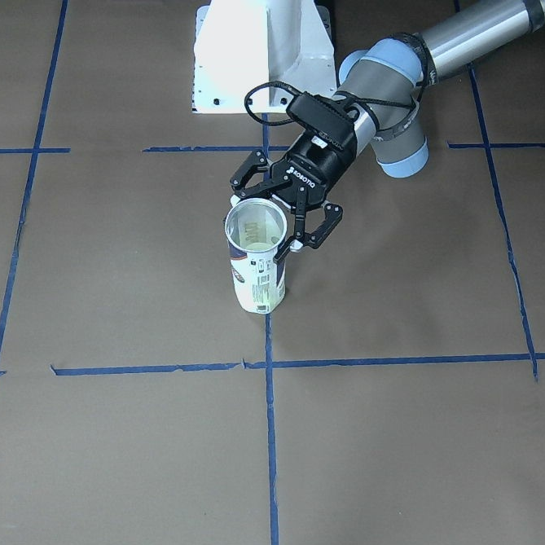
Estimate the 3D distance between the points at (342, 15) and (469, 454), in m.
0.878
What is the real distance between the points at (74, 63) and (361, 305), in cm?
71.4
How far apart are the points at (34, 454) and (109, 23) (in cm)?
82.2
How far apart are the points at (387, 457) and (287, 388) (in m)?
0.171
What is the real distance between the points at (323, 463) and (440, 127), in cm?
63.4
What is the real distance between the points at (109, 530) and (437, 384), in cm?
49.5
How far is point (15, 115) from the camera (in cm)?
100.3
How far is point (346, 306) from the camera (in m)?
0.879
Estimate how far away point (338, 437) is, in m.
0.793
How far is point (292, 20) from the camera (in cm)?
96.3
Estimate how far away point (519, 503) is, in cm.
76.8
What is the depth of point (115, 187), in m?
0.953
